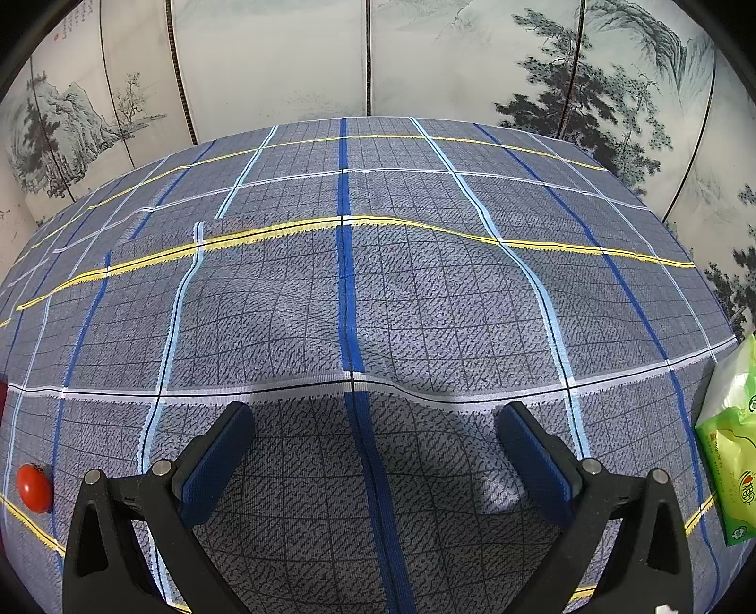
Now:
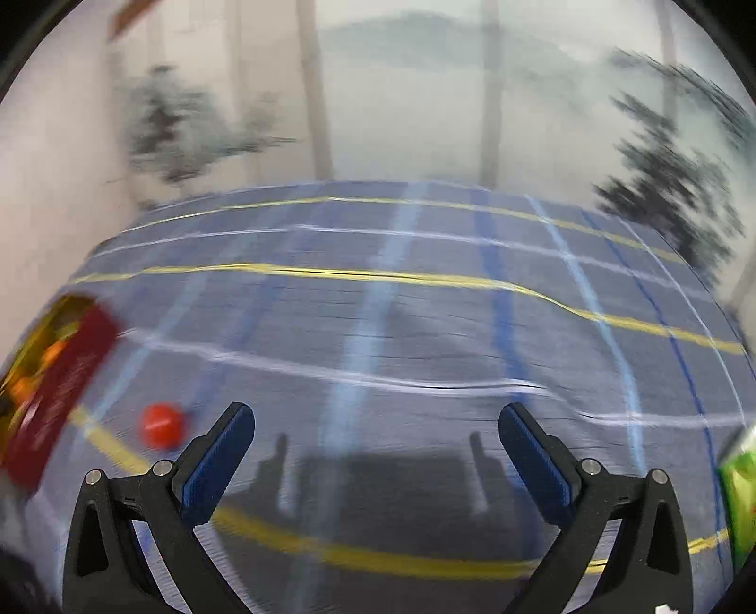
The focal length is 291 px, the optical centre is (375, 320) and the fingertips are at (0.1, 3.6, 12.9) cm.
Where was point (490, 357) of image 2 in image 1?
[320, 334]
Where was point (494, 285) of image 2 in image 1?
[341, 222]
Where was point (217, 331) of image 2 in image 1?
[57, 366]
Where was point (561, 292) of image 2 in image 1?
[446, 215]
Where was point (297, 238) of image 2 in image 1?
[133, 225]
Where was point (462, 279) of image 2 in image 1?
[299, 224]
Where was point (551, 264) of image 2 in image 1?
[432, 184]
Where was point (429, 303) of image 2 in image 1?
[251, 269]
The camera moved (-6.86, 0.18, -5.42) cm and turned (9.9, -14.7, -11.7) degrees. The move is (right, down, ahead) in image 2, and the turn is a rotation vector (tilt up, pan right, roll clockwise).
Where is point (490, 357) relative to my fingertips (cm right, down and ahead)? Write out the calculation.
In image 1: (320, 334)
Lens distortion: too large to triangulate
Depth: about 18.1 cm
Right of the camera: about 7.6 cm
Down from the camera: about 2.4 cm
From the fingertips = (right, down, depth) - fingertips = (7.6, 2.4, 18.1) - (0.1, 3.6, 12.9) = (7.5, -1.2, 5.2) cm
Between the fingers? no
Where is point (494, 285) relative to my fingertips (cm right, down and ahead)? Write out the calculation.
In image 1: (341, 222)
Lens distortion: too large to triangulate
Depth: about 23.9 cm
Right of the camera: about 10.4 cm
Down from the camera: about -3.1 cm
From the fingertips = (right, down, depth) - fingertips = (10.4, -3.1, 23.9) - (0.1, 3.6, 12.9) = (10.3, -6.7, 11.0) cm
Between the fingers? no
